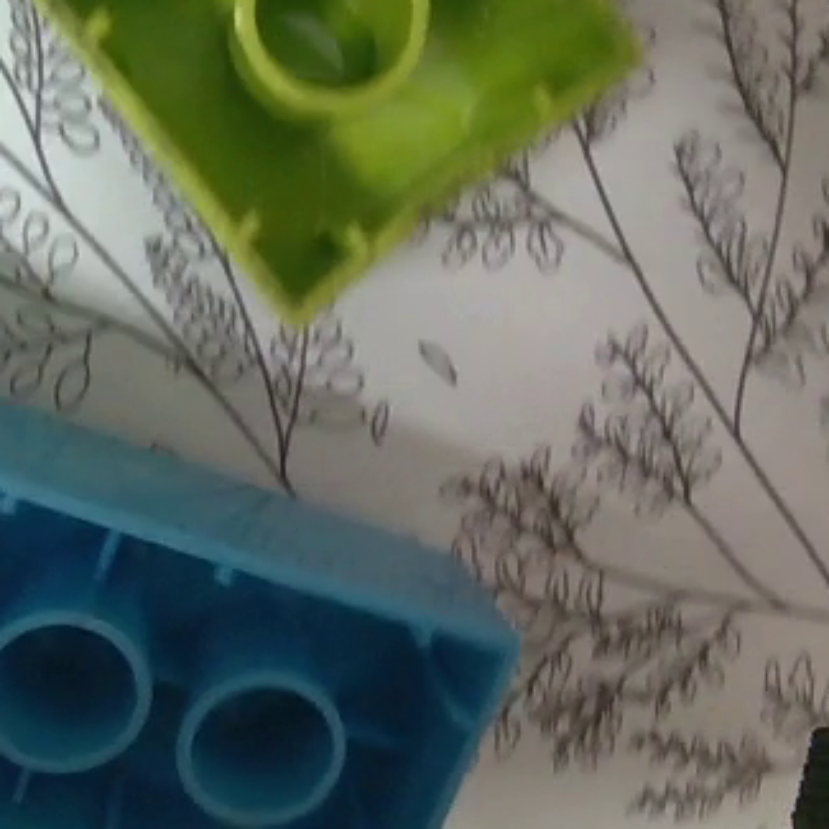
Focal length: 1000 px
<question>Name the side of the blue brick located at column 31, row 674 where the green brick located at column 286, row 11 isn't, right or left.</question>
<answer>left</answer>
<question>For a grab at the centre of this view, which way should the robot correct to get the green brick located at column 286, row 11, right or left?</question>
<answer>left</answer>
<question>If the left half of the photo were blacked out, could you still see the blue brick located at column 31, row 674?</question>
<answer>no</answer>
